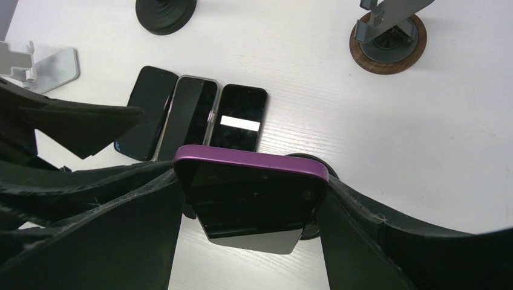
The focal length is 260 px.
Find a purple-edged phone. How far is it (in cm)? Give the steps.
Position in the image: (255, 193)
Edge pixels: (184, 192), (315, 209)
Size in pixels = √((315 - 184)² + (209 - 192)²) = 132 px
Real size ≈ 6.7 cm
Depth = focal length · real size / size in pixels = 260 · 6.7 / 132 = 13.2 cm
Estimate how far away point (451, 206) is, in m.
0.305
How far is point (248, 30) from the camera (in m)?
0.403
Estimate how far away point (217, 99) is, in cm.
39.6
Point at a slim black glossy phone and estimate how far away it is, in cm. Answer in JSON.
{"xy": [187, 128], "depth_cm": 39.9}
